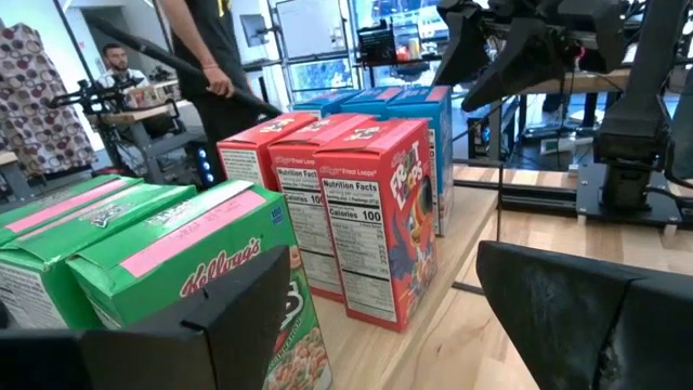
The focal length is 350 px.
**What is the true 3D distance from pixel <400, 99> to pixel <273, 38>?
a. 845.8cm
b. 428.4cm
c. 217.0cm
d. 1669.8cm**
b.

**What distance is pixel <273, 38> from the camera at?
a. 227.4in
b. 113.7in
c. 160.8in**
c.

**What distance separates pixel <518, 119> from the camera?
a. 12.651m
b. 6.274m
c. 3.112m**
c.

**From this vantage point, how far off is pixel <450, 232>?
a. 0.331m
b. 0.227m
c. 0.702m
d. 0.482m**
a.

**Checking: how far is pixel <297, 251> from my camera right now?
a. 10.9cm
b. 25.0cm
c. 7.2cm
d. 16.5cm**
d.

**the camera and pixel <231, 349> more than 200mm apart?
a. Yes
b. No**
b.

